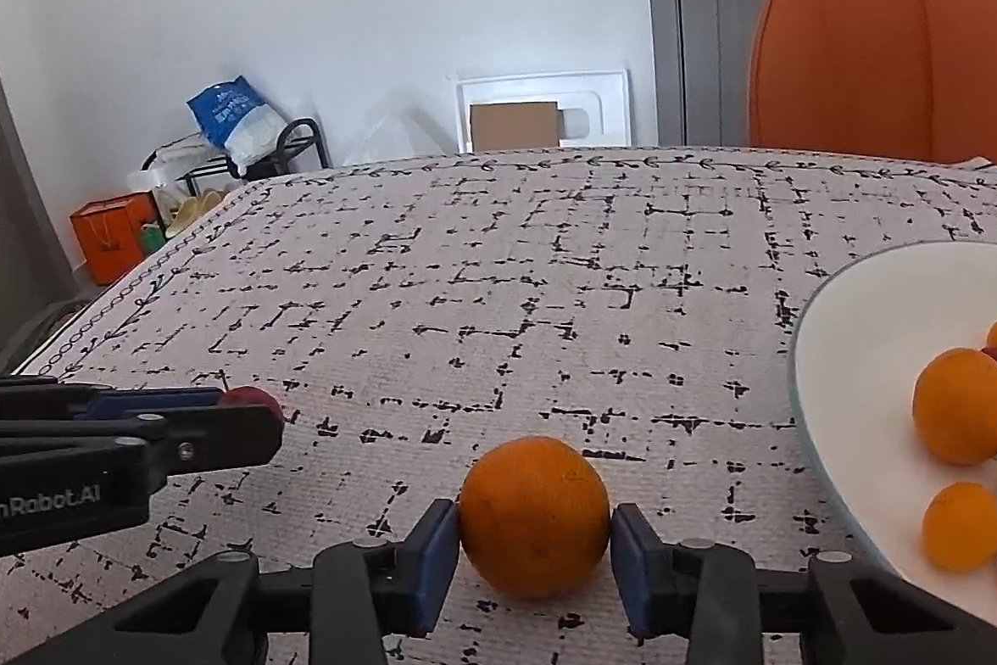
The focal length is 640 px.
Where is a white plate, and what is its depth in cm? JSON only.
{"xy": [899, 306], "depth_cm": 21.4}
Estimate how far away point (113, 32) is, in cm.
164.3
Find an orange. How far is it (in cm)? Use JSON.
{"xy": [531, 501], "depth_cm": 13.6}
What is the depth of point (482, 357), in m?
0.257
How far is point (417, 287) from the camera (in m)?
0.309
